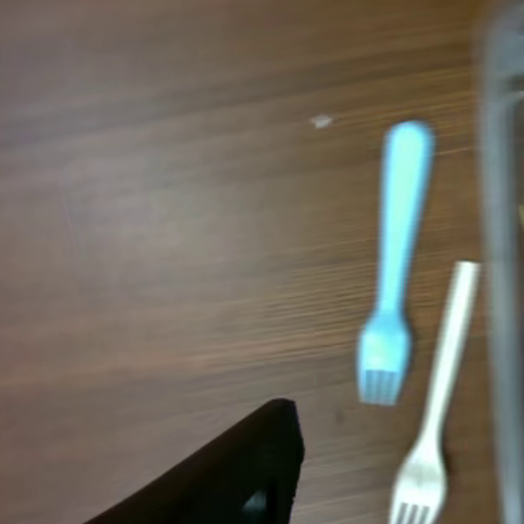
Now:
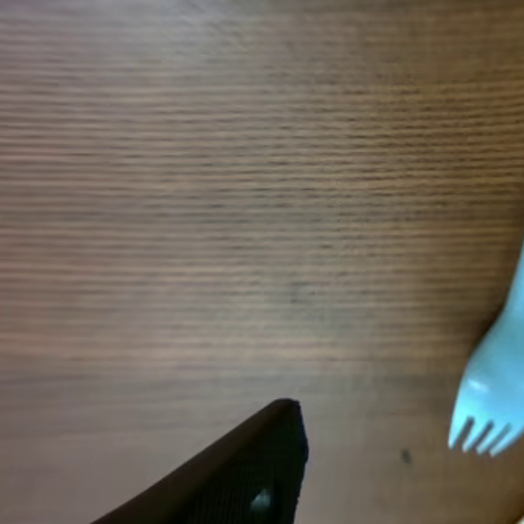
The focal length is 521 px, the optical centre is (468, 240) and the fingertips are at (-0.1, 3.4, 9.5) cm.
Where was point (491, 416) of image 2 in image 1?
[382, 378]
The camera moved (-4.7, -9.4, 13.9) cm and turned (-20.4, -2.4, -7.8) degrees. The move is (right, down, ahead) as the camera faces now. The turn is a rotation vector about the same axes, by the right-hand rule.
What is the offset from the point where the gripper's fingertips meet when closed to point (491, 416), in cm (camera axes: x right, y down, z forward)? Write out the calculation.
Same point in image 1: (382, 378)
Lens distortion: small
Without the rotation = (382, 378) rotated by (20.4, 2.4, 7.8) degrees = (401, 178)
Disparity in y = 178 - 416 = -238 px
Pixels from centre = 178 - 240 = -62 px
Depth = (focal length * move down - pixels from centre * move ahead) / disparity = (521 * (-9.4) - (-62) * 13.9) / (-238) = (-4897.4 - (-861.8)) / (-238) = -4035.6 / (-238) = 17.0 cm
Right of the camera = (x - centre x) * depth / focal length = (491 - 468) * 17.0 / 521 = 0.8 cm
Down from the camera = (y - centre y) * depth / focal length = (416 - 240) * 17.0 / 521 = 5.7 cm
From the fingertips = (right, down, depth) - fingertips = (0.8, 5.7, 17.0) - (-0.1, 3.4, 9.5) = (0.9, 2.3, 7.5) cm
If I closed now, would that point be between the fingertips? no
